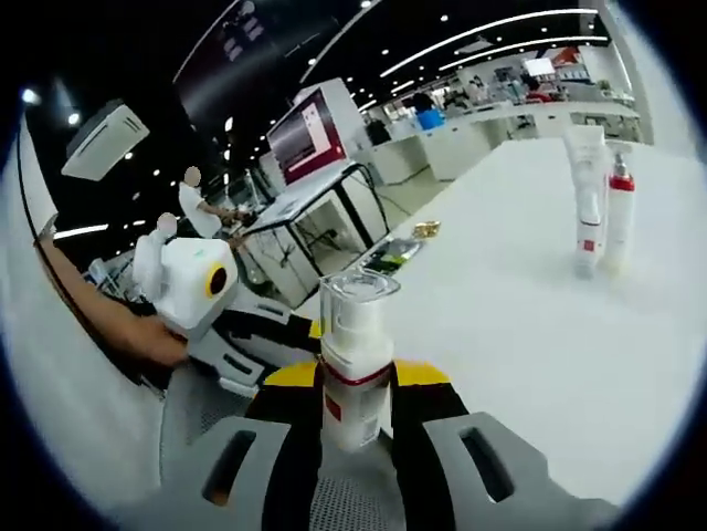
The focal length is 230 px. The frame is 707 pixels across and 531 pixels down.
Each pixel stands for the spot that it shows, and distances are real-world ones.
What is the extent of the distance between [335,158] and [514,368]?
59.2cm

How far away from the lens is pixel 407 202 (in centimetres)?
284.3

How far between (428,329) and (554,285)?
0.185 metres

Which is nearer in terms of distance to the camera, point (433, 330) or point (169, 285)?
point (169, 285)

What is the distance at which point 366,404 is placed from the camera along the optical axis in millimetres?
97

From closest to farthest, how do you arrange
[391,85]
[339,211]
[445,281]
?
[445,281], [339,211], [391,85]

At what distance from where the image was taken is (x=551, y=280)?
0.759 ft

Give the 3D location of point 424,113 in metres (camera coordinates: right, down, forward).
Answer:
(0.888, -1.902, 2.476)

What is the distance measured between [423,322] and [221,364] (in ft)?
0.810

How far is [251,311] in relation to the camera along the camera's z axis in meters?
0.193

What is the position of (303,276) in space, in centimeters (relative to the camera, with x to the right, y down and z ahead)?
(-42.3, 11.6, 186.2)

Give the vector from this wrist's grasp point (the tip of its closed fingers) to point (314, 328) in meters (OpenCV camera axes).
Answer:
(-0.049, 0.005, 0.078)

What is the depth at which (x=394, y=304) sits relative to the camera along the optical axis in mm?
354

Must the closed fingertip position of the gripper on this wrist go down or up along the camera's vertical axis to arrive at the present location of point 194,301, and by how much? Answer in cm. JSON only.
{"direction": "up", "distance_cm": 2.8}

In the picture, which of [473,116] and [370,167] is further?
[370,167]

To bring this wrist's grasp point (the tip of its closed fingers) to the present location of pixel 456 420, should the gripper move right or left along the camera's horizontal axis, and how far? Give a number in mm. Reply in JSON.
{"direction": "right", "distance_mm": 21}

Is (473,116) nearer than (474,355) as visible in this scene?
No

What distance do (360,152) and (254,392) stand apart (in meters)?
4.422

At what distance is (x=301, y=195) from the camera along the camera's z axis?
1.782 feet

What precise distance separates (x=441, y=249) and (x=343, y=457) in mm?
369

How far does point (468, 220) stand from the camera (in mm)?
451

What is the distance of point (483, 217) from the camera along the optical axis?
435mm

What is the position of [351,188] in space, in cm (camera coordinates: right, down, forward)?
(-3.3, -65.3, 202.5)

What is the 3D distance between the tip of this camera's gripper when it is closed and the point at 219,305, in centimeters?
13.0

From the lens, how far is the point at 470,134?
7.118 feet

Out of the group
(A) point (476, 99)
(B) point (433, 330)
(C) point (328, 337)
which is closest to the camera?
(C) point (328, 337)

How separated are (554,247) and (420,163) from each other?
3770 mm
